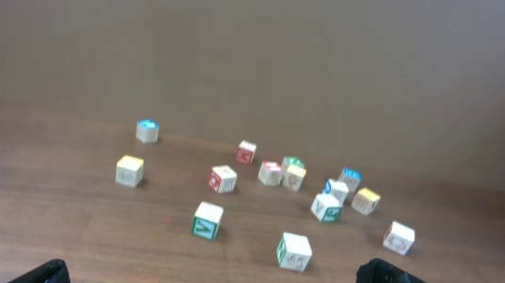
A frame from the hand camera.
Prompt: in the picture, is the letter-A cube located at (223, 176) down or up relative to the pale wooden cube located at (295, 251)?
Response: up

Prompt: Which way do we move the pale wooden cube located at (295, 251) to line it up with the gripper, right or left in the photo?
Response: left

